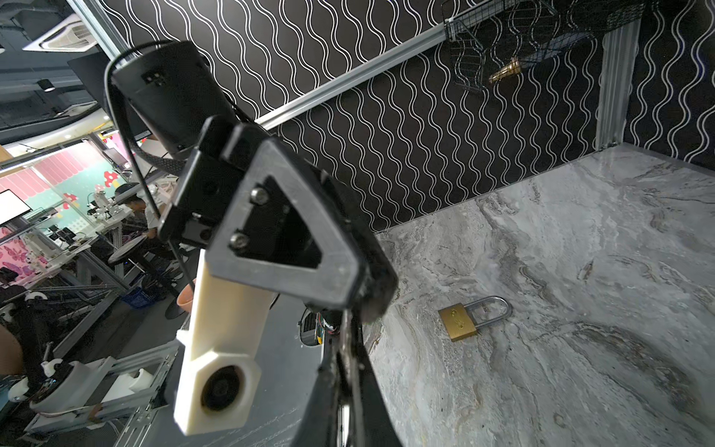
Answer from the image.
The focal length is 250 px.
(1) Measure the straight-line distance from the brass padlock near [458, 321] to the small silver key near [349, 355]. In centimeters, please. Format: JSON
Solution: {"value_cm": 42.3}
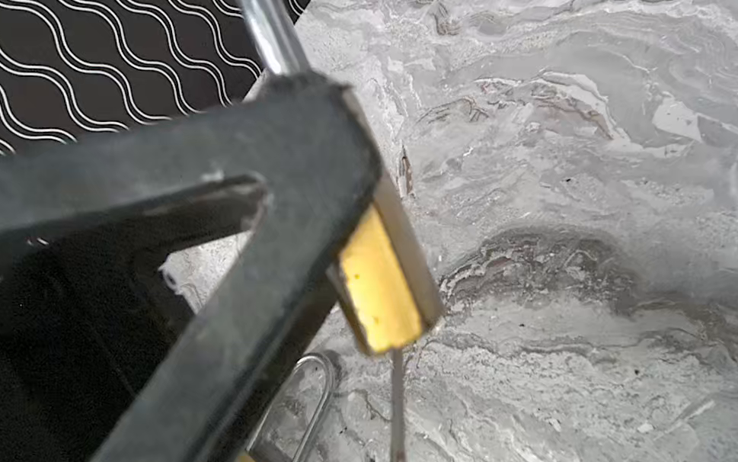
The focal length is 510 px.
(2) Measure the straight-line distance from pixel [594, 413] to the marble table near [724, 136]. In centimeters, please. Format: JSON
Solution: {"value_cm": 16.1}
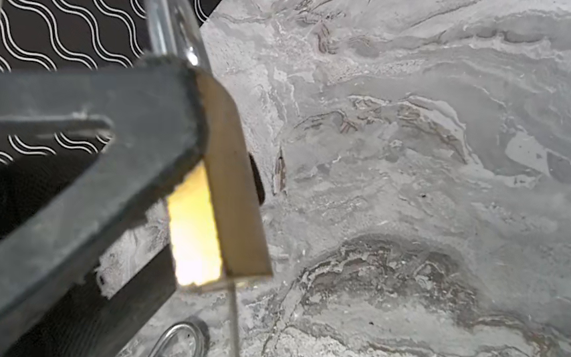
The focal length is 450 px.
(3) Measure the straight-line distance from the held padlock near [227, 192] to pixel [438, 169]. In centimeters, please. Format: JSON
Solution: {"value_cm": 27.5}
